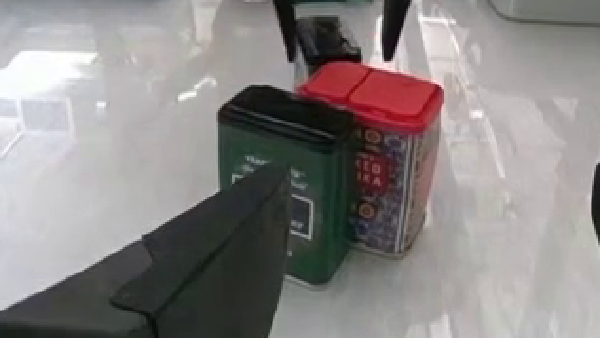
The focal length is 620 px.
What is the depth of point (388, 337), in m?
0.27
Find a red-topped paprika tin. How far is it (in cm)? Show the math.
Location: (393, 101)
Opposite edges: (353, 243), (375, 71)
Size in the image = √((375 − 353)² + (243 − 71)²) = 173 px
True size ≈ 8.8 cm
Distance = focal length × true size / size in the image = 620 × 8.8 / 173 = 31.5 cm
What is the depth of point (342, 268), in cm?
30.8
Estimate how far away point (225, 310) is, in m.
0.07
